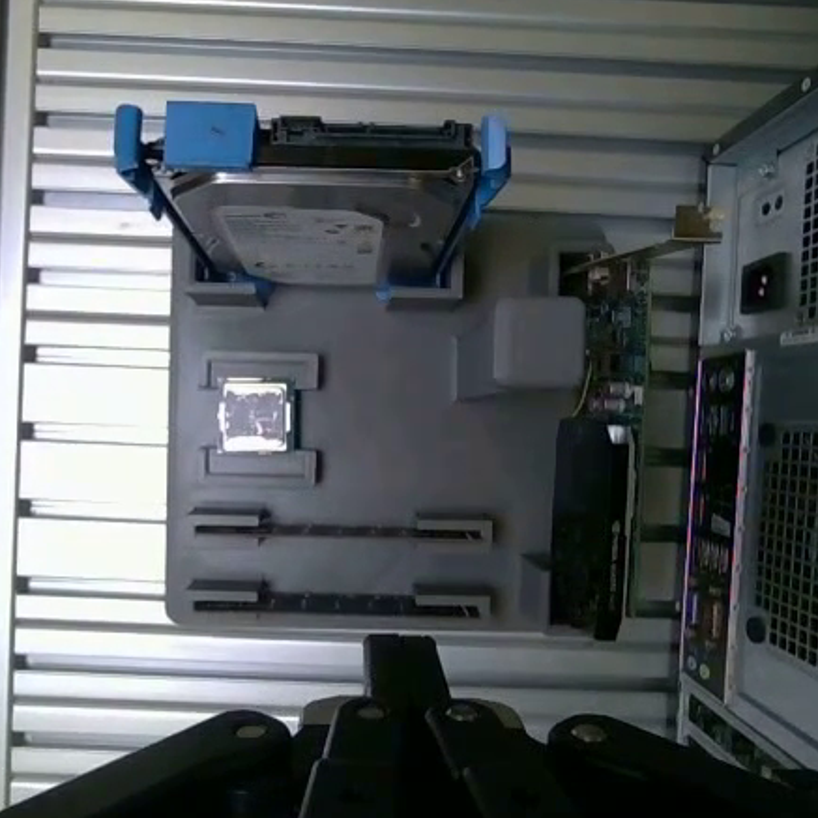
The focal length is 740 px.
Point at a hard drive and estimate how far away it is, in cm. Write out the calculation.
Pixel: (291, 199)
Opposite edges: (139, 192), (479, 211)
Apparent span = √((479 - 139)² + (211 - 192)²) = 341 px
Actual span ≈ 11.2 cm
Distance from the camera = focal length × actual span / apparent span = 740 × 11.2 / 341 = 24.3 cm
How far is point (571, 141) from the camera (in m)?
0.37
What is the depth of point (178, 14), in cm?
37.2
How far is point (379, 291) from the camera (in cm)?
36.6
